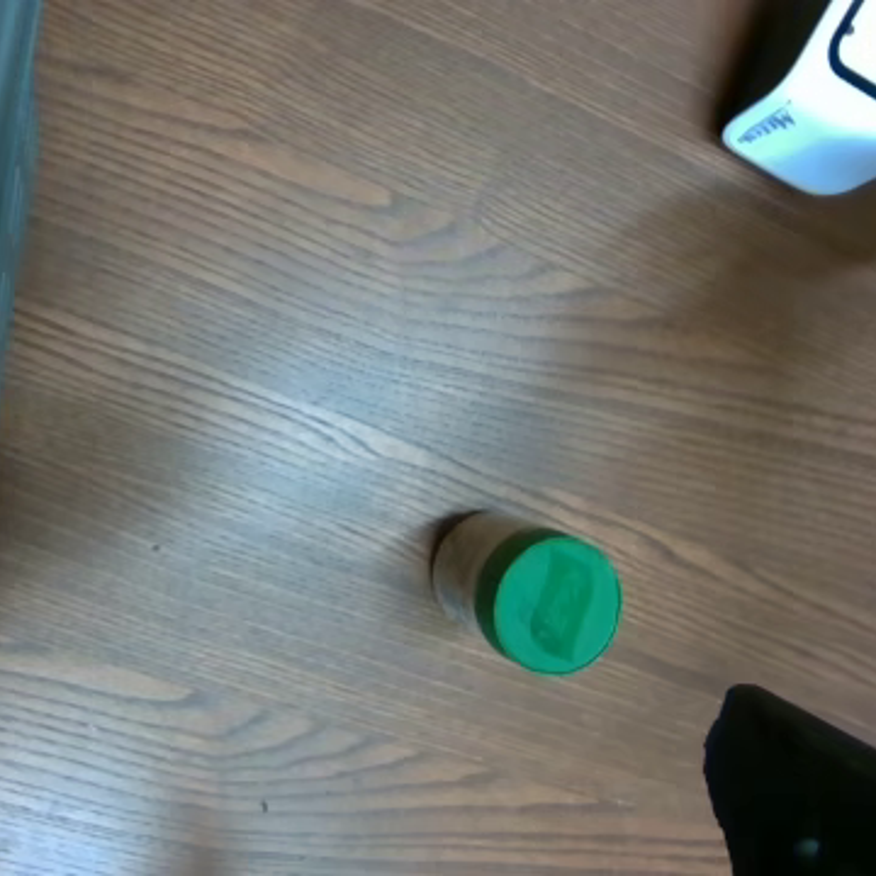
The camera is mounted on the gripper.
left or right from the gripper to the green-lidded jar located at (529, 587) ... right
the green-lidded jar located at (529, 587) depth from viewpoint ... 361 mm
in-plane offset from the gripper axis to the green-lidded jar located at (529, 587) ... right 91 mm, down 147 mm
